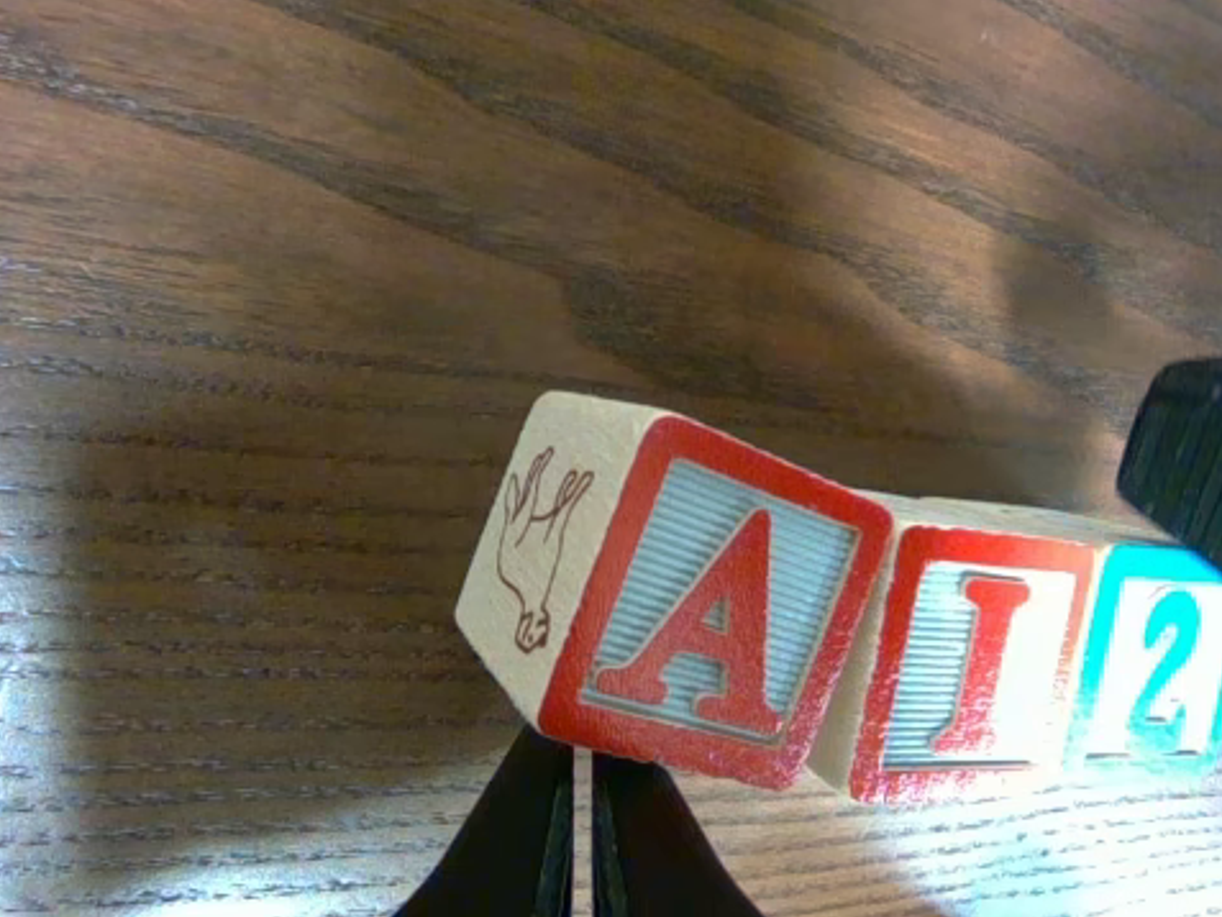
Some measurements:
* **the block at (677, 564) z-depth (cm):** 7.3
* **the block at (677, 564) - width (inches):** 1.5
